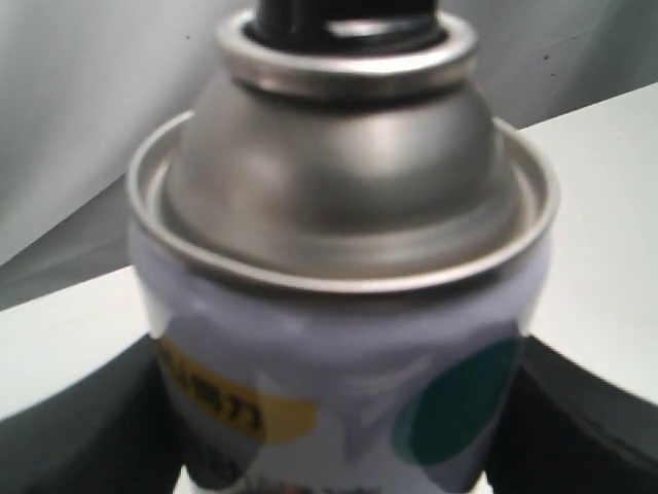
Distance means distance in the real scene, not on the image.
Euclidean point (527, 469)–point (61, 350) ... 13.9 inches.
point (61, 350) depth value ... 14.1 inches.
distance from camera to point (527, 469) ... 3.5 inches.
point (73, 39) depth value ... 20.5 inches.
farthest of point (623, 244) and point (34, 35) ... Point (34, 35).
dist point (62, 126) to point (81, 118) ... 0.9 inches.
